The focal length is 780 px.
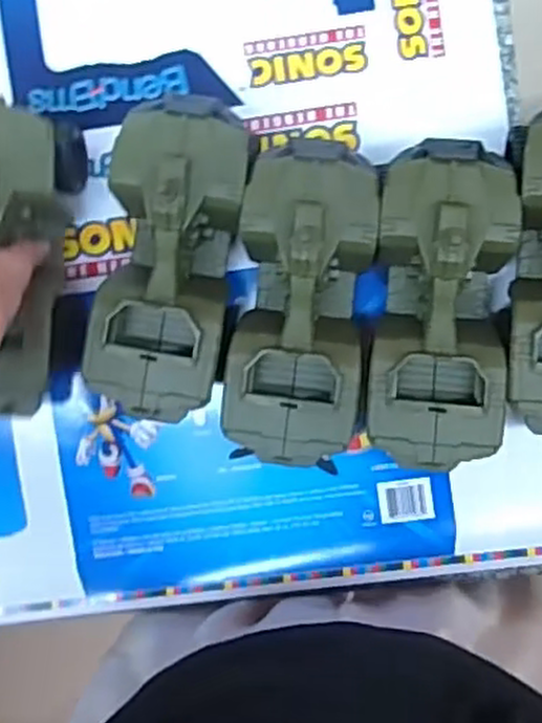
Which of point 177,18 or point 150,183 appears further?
point 177,18

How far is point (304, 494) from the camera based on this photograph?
529 millimetres

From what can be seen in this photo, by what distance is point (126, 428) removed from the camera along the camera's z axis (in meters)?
0.535

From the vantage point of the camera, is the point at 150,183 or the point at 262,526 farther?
the point at 262,526

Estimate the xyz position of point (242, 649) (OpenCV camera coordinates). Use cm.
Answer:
(-1.4, 15.1, 42.5)

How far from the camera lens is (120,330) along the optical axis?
479mm

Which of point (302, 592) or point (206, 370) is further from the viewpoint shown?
point (302, 592)

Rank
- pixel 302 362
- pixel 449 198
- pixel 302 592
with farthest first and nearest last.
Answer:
pixel 302 592 → pixel 302 362 → pixel 449 198

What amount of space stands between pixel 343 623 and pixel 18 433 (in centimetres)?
25.1

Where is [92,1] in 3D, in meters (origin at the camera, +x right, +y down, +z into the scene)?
(-0.118, -0.238, 0.501)

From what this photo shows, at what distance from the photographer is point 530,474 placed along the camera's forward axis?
51.0 cm

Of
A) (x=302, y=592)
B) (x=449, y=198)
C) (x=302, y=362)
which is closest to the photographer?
(x=449, y=198)

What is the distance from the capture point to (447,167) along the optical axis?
42.8cm

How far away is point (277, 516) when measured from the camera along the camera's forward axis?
0.534 metres

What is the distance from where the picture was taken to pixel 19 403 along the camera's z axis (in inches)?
19.81

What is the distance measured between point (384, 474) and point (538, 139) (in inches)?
9.26

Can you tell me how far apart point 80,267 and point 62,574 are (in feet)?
0.691

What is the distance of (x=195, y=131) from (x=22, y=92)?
0.147 metres

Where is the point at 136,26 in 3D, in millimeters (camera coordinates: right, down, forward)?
(-89, -221, 501)

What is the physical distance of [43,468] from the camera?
0.546 metres

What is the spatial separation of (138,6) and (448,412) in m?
0.328

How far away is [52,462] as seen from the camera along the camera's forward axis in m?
0.546

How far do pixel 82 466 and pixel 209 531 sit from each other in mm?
97
